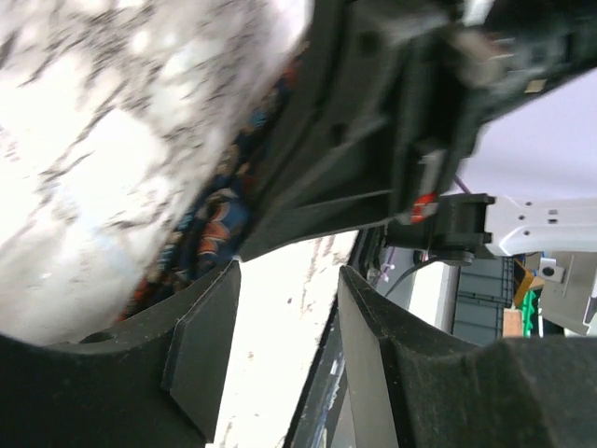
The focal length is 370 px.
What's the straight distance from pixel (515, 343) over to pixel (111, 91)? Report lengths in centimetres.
13.1 centimetres
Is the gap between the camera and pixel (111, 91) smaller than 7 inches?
yes
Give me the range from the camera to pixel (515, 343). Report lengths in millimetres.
34 millimetres
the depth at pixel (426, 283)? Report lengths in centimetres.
267.1 centimetres
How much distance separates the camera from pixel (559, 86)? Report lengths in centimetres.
15.8 centimetres
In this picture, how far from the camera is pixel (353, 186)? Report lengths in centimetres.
16.7 centimetres
